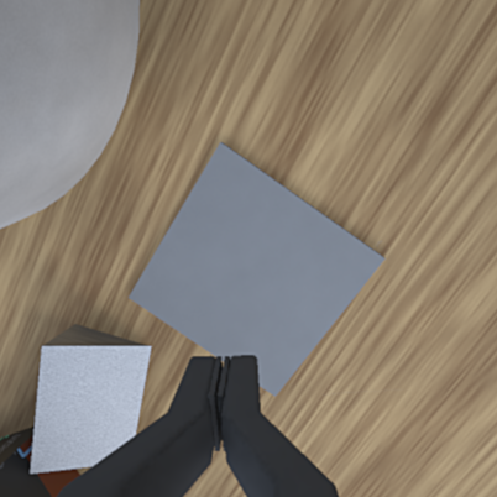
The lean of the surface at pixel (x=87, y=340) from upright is 1 deg.
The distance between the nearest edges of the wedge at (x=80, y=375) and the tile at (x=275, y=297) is 1.9cm.
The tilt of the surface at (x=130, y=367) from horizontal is 33 deg.
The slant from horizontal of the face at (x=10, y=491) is 90 deg.
